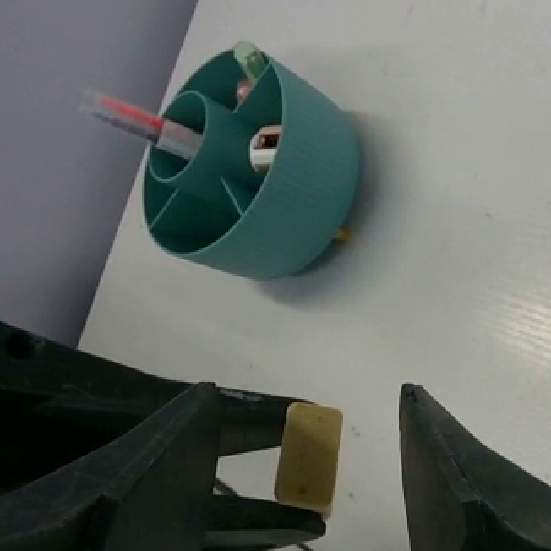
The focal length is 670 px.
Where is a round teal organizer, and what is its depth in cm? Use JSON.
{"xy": [262, 207], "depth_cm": 40.6}
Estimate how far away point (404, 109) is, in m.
0.465
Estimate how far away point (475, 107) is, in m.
0.424
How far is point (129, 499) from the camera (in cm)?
8.6
